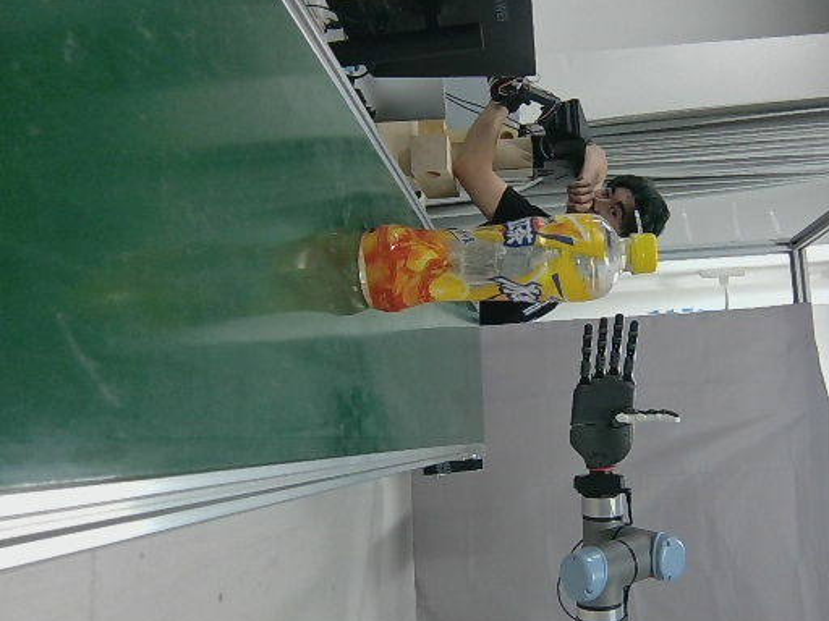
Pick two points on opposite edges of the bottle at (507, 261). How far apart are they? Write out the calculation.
Real size: about 6.2 cm
Opposite edges: (505, 224), (510, 300)
Apparent size = sqrt((510 - 505)^2 + (300 - 224)^2) = 76 px
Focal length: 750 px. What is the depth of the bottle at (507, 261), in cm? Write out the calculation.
Distance from the camera = focal length * real size / apparent size = 750 * 6.2 / 76 = 61.2 cm
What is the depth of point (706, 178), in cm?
306.3
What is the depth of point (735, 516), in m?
1.64
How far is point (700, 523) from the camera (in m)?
1.64
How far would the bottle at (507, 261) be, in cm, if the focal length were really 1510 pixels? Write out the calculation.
Distance from the camera = focal length * real size / apparent size = 1510 * 6.2 / 76 = 123.2 cm
